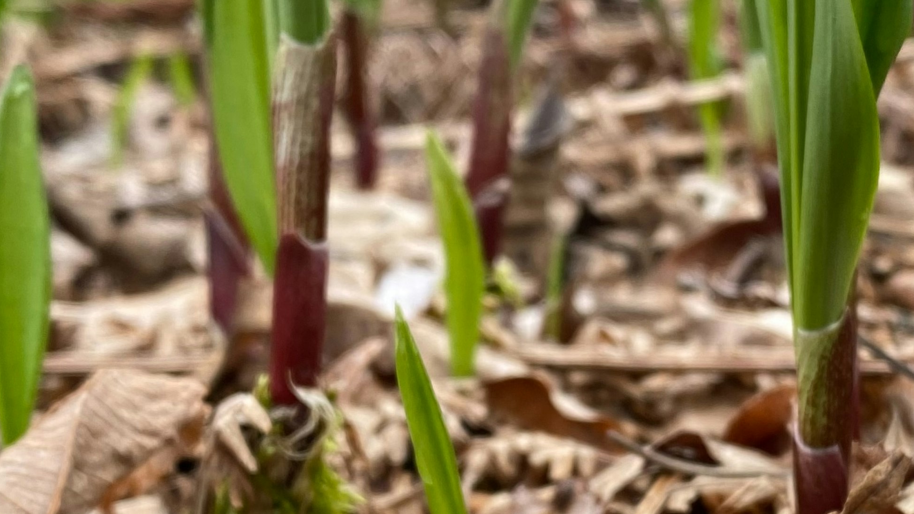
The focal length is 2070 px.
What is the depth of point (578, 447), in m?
0.313
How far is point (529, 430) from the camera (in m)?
0.321
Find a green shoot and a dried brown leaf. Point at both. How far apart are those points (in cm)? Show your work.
Green shoot: pixel (12, 256), depth ≈ 28.3 cm
Dried brown leaf: pixel (38, 502), depth ≈ 27.2 cm
Gap in the image plane ≈ 3.4 cm
Depth gap = 28.3 − 27.2 = 1.1 cm
Distance = √(gap in the image plane² + depth gap²) = √(3.4² + 1.1²) = 3.6 cm
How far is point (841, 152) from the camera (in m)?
0.227
